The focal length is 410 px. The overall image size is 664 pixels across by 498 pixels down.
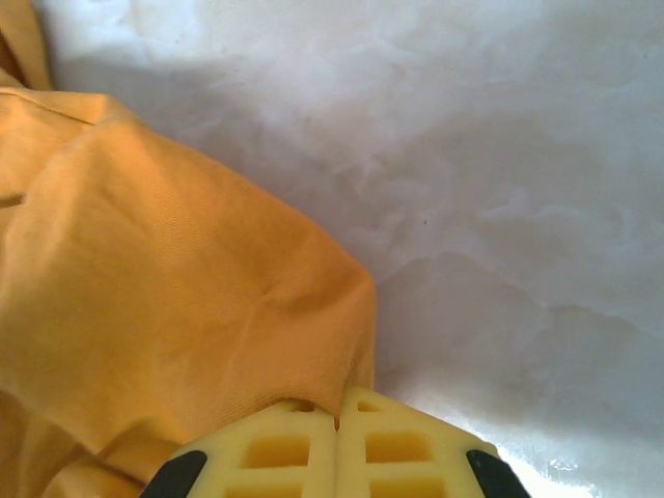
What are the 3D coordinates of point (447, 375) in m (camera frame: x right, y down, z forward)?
(0.033, 0.035, 0.116)

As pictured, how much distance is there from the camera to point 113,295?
127 millimetres

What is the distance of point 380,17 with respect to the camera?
11.8 cm

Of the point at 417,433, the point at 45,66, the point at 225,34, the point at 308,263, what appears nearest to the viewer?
the point at 417,433

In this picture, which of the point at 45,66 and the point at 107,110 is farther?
the point at 45,66

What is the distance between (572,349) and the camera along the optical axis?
0.10m

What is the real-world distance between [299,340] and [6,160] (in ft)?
0.39

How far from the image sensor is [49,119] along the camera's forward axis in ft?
0.43

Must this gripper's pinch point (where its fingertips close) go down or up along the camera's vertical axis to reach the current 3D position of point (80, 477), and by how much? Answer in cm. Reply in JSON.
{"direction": "down", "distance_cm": 4.4}

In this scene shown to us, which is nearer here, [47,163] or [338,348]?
[338,348]

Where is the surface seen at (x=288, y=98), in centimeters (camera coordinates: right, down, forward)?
(-1.4, -5.0, 13.1)

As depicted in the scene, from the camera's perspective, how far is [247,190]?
116 mm

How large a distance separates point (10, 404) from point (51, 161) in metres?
0.09

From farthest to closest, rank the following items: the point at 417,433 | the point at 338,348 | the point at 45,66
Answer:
1. the point at 45,66
2. the point at 338,348
3. the point at 417,433

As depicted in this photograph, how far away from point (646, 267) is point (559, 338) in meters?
0.03

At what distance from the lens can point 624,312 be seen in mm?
98

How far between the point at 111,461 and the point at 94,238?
81 mm

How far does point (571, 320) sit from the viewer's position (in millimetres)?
103

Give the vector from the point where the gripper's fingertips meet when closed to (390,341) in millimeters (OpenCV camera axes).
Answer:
(17, -9, 29)

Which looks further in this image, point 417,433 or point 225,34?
point 225,34

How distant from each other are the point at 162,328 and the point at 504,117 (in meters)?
0.12

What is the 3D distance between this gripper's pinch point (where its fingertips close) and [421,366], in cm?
3.6

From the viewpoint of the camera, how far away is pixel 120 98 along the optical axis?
0.526ft

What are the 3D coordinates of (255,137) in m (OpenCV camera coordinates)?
(-0.026, -0.039, 0.137)

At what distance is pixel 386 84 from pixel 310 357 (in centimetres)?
8.0

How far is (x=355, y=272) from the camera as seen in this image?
0.366 feet

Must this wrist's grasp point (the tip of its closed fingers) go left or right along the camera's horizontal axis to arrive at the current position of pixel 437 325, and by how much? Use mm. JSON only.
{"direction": "right", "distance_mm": 29}
